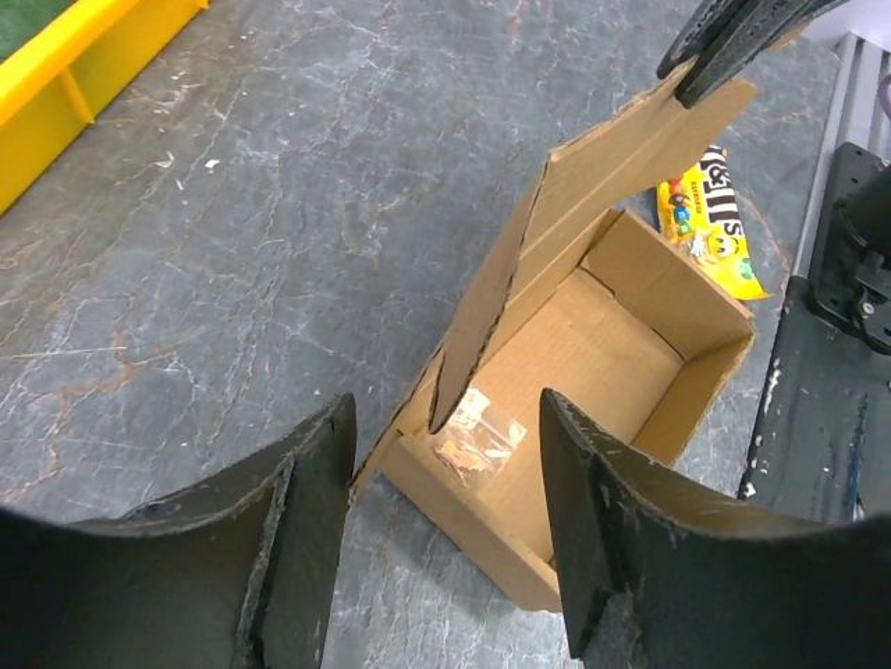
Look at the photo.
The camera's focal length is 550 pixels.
**Question:** aim check on the box at (579,305), tolerance 5 centimeters
A: No
B: Yes
**Answer:** A

**Question:** Which way should the end effector shift to line up with the yellow packet at (698,208), left or right?
A: right
B: left
**Answer:** A

**Question:** Distance the end effector must still advance to come level with the yellow packet at (698,208)?
A: 10.0 centimeters
B: 21.2 centimeters
C: 2.2 centimeters
D: 4.7 centimeters
**Answer:** B

**Question:** What is the remaining forward travel for the fingers to reach the box at (579,305)?
A: 22.1 centimeters
B: 14.1 centimeters
C: 9.0 centimeters
**Answer:** B

